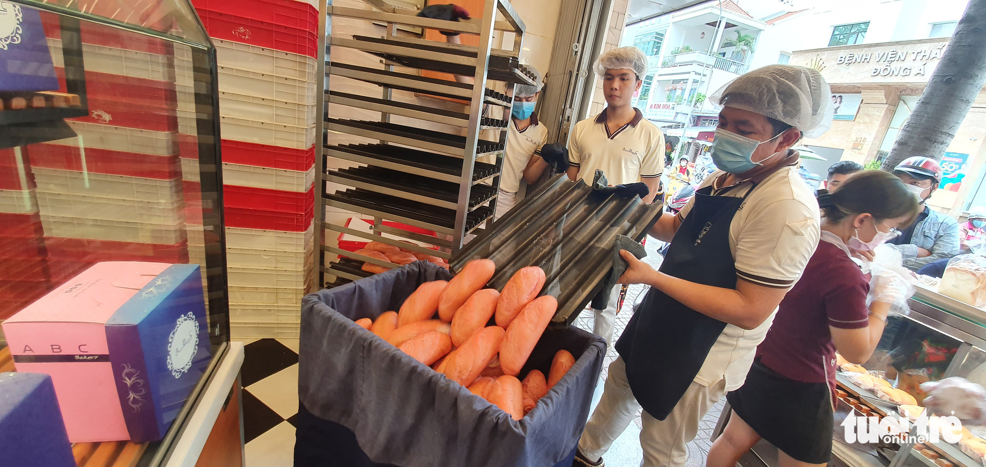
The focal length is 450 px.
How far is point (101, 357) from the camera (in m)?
0.53
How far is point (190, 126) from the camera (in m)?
0.72
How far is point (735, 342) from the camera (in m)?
1.01
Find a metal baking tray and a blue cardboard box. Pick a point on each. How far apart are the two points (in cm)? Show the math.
Metal baking tray: at (562, 240), depth ≈ 97.5 cm
Blue cardboard box: at (158, 349), depth ≈ 59.1 cm
Gap across the image ≈ 60.1 cm
Depth gap = 97.5 - 59.1 = 38.4 cm
Total distance = sqrt(gap across the image^2 + depth gap^2) = sqrt(60.1^2 + 38.4^2) = 71.3 cm
